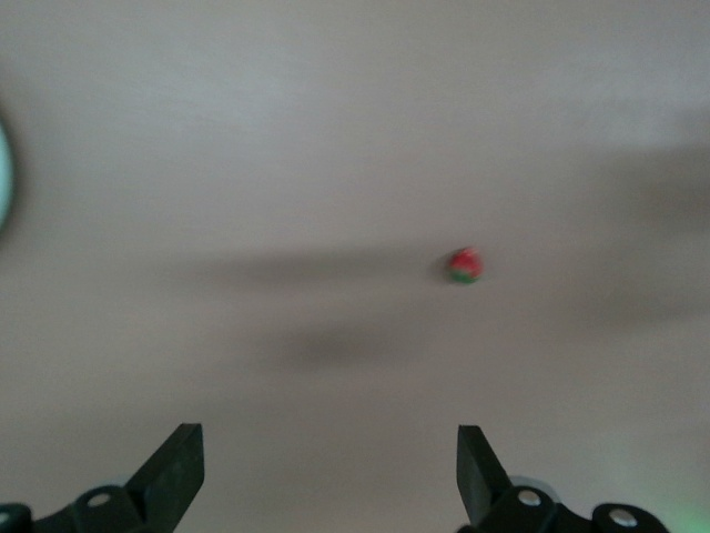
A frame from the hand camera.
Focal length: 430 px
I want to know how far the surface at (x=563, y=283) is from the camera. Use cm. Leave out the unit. 47.5
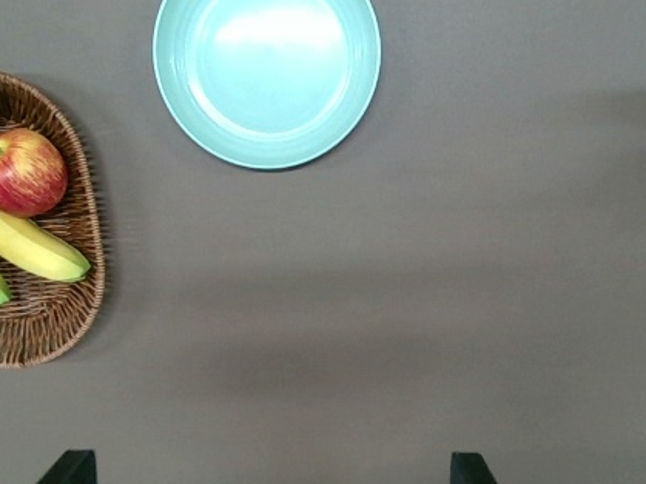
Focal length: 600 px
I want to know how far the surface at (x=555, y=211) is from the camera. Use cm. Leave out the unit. 56.8
